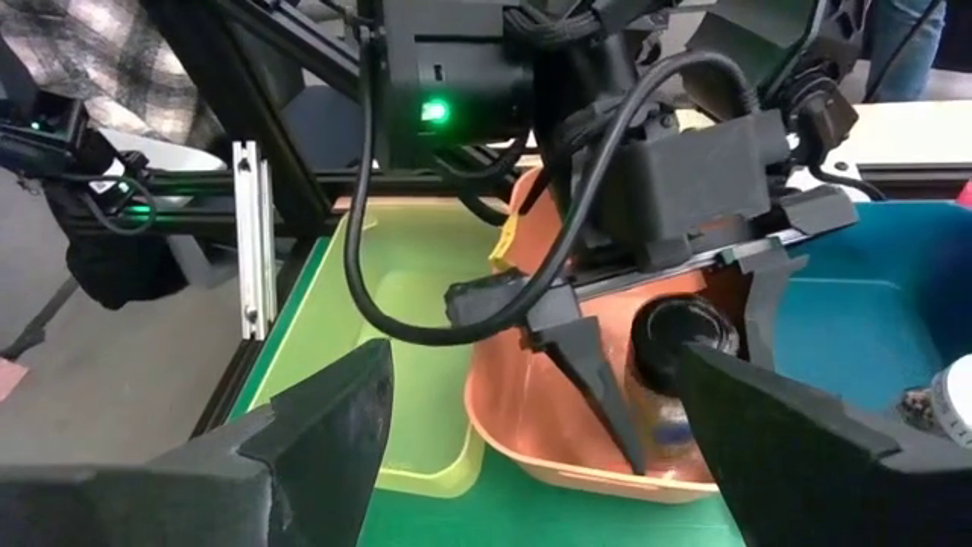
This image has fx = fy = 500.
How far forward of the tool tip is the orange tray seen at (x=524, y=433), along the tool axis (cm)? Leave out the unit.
15.5
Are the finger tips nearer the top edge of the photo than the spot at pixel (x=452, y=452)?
yes
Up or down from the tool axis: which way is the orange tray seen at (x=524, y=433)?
down
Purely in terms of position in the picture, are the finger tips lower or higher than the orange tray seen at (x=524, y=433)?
higher
